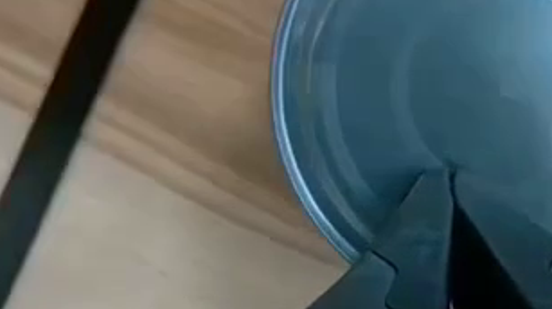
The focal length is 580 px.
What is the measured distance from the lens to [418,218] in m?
0.084

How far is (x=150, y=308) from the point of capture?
5.77 inches

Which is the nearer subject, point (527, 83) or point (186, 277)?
point (527, 83)

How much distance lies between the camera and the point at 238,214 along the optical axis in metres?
0.138

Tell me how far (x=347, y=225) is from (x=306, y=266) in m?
0.027

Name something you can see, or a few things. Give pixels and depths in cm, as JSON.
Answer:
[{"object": "lone tin", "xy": [529, 47], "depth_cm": 10.3}]

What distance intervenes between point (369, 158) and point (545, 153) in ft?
0.113

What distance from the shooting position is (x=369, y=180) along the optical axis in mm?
113

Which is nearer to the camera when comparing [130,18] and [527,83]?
[527,83]

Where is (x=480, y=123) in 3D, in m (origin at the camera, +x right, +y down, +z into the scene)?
(0.039, -0.006, 0.107)

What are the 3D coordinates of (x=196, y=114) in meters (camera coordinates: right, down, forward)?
(-0.017, -0.009, 0.135)

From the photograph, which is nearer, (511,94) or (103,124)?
(511,94)

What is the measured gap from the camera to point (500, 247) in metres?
0.073

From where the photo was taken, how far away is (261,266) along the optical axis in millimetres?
140

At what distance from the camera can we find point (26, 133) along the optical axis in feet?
0.467

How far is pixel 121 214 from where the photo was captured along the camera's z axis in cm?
14.3
